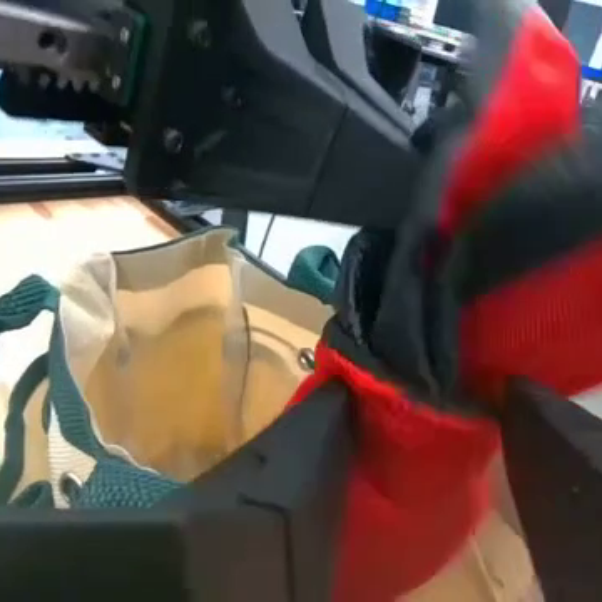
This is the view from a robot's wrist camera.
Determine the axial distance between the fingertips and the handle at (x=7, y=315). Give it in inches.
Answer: 2.8
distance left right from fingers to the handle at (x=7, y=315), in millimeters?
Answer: left: 135
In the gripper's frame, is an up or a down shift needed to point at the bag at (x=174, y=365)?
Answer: down
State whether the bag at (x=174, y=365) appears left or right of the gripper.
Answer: left
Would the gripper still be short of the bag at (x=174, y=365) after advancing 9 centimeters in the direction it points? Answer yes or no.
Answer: yes
